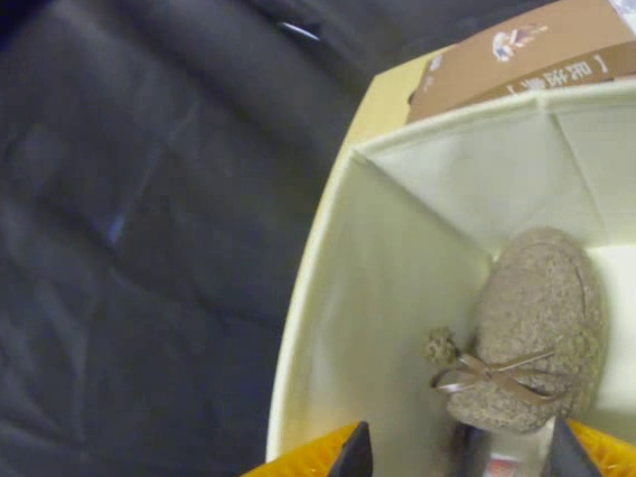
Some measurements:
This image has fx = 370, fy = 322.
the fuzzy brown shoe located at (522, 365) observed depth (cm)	13.9
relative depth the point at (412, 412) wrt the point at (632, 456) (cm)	11.0
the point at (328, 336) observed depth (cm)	15.4
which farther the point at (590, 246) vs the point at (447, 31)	point at (447, 31)
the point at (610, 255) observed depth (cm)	17.0
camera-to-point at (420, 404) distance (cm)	17.7
